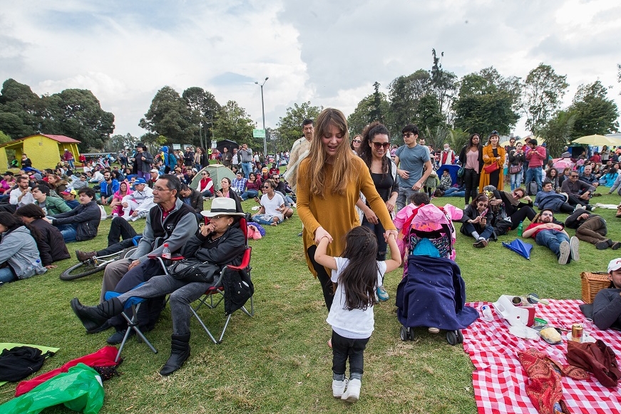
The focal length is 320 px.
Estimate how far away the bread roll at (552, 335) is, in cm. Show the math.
Endpoints: (540, 335), (561, 335)
Physical size ≈ 22.5 cm
Apparent size = 561 − 540 = 21 px
Depth = focal length × physical size / apparent size = 320 × 22.5 / 21 = 342.9 cm
